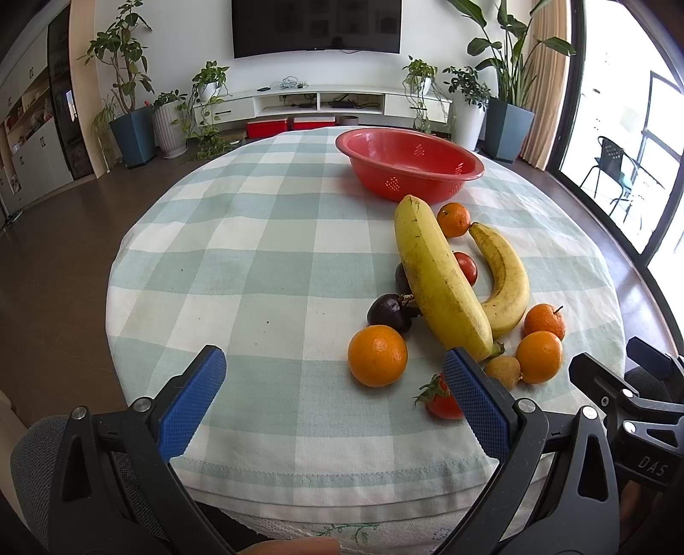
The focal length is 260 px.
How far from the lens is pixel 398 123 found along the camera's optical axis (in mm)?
2061

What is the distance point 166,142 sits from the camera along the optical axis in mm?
1702

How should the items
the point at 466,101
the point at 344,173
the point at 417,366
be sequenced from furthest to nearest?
the point at 466,101 > the point at 344,173 > the point at 417,366

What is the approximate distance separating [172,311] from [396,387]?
0.182 meters

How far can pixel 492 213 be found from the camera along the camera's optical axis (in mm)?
302

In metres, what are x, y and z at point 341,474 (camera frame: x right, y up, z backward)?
(0.004, -0.106, -0.109)

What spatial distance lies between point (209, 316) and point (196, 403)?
4.72 inches

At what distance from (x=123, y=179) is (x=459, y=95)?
2932mm

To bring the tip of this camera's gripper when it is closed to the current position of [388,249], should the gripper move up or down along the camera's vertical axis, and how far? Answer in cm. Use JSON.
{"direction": "up", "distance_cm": 5.7}

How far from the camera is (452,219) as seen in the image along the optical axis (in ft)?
0.801

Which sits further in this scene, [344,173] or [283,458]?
[344,173]

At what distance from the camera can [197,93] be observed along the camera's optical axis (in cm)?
156.0

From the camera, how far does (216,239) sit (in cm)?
25.0

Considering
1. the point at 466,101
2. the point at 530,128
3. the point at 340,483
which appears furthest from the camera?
the point at 530,128

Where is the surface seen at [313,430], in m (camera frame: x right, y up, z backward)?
(-0.012, -0.088, -0.129)

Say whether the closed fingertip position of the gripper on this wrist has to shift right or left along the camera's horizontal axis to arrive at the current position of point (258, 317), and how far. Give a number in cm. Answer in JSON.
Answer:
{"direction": "left", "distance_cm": 5.5}

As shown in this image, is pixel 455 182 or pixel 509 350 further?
pixel 455 182

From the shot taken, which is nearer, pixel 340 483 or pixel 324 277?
pixel 340 483

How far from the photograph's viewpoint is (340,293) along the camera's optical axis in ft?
0.680

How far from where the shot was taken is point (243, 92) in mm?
1712

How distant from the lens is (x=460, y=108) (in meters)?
1.607

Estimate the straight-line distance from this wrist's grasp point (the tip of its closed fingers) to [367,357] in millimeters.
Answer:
23

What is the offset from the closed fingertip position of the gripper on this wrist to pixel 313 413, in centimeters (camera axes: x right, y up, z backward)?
(-1.1, -4.7, -0.7)

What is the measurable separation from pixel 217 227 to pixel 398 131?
1.011 ft

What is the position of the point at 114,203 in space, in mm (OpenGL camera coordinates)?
(-1592, 510, -1377)

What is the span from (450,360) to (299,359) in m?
0.098

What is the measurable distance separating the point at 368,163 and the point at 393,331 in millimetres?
180
